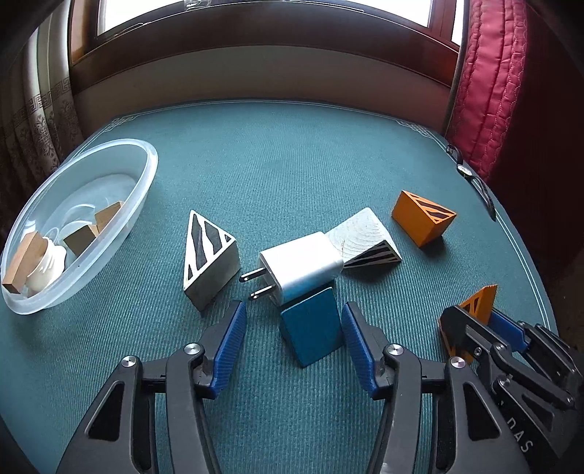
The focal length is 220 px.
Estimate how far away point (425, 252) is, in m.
0.162
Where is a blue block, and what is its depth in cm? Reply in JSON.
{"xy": [311, 330], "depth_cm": 10.7}
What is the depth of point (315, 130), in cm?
28.0
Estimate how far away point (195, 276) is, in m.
0.103
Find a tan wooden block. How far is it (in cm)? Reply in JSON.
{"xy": [106, 214], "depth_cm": 13.7}
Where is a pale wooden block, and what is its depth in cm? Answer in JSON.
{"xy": [361, 239], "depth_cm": 13.9}
